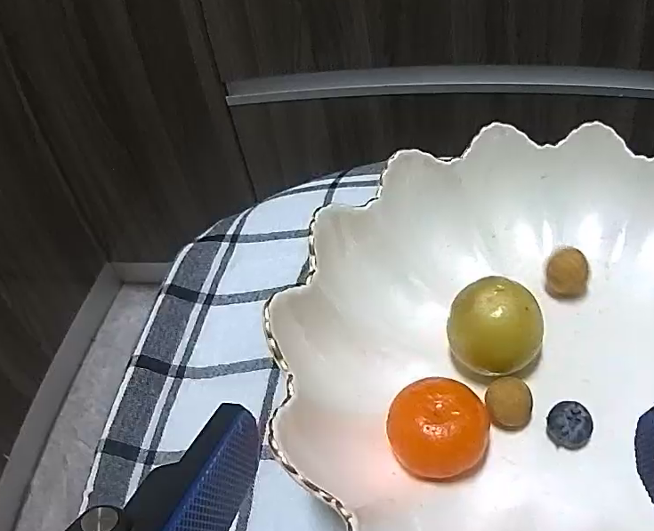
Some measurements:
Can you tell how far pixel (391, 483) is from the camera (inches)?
~8.7 inches
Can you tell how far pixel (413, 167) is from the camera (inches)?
~11.9 inches
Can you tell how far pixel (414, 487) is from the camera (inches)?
~8.7 inches
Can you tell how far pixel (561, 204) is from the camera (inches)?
~12.0 inches
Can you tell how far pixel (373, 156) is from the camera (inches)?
~29.5 inches
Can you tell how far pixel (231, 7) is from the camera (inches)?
~25.0 inches
